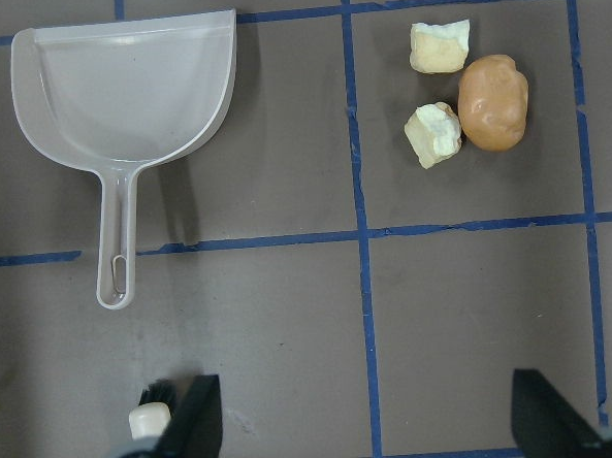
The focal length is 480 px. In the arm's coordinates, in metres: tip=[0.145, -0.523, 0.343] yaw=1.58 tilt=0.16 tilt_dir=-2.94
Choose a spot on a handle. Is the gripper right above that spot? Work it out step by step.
Handle: at (115, 290)
Where the gripper would land: (351, 287)
Error right in the image ~ -0.216 m
Error up in the image ~ 0.008 m
Image right, in the arm's axes = (cos(yaw), sin(yaw)) = (cos(1.58), sin(1.58)) = (-0.009, 1.000)
Image up, in the arm's axes = (-sin(yaw), cos(yaw)) = (-1.000, -0.009)
Move = error right * image right + error up * image up = -0.216 * (-0.009, 1.000) + 0.008 * (-1.000, -0.009) = (-0.006, -0.216) m
New position = tip + move = (0.145, -0.523) + (-0.006, -0.216) = (0.139, -0.739) m
Distance to move = sqrt((-0.006)**2 + (-0.216)**2) = 0.216 m
Lined up (within 0.02 m)? 0.216 >= 0.02, so no
